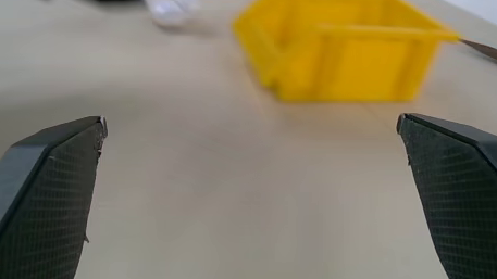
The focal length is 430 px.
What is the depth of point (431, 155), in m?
0.090
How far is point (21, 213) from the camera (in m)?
0.062
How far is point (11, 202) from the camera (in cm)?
6.1
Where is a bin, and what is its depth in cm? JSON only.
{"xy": [348, 45], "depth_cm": 36.9}
